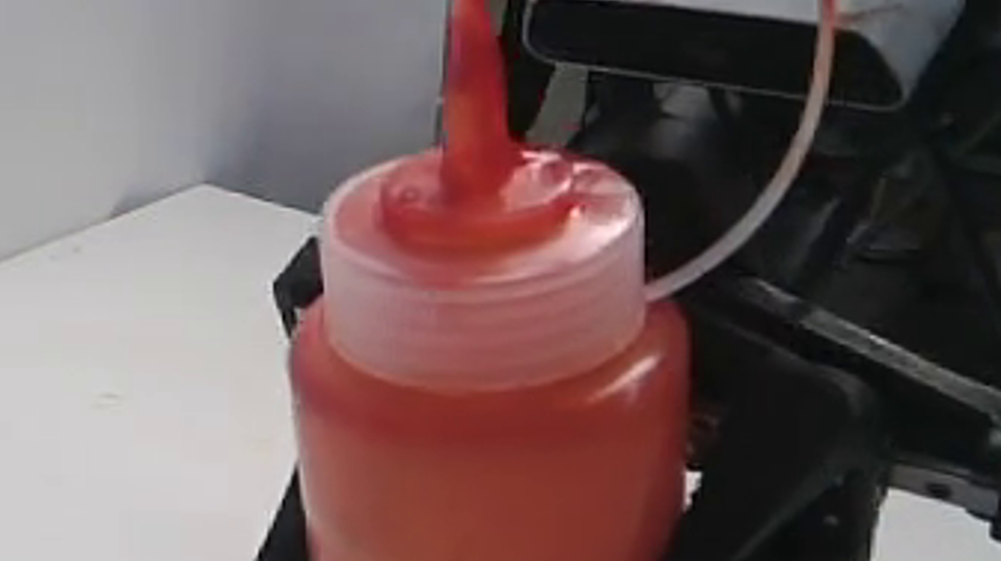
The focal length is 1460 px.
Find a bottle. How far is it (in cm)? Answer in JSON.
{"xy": [485, 360], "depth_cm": 23.1}
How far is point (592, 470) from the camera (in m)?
0.24
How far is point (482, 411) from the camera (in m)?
0.23
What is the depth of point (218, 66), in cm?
82.1
